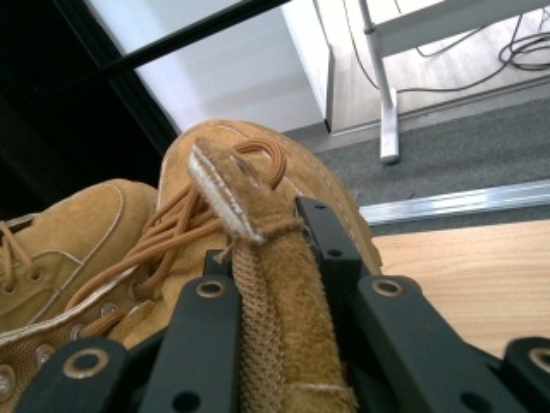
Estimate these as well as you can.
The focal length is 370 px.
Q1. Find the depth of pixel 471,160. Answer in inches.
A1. Around 53.2 in

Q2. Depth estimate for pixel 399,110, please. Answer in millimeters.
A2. Around 1700 mm

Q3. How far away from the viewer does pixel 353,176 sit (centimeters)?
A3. Around 152.7 cm

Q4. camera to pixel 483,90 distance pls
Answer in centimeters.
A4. Around 157.7 cm

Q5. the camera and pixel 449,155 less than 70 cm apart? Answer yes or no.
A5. No

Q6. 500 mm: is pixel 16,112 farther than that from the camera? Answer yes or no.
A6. Yes

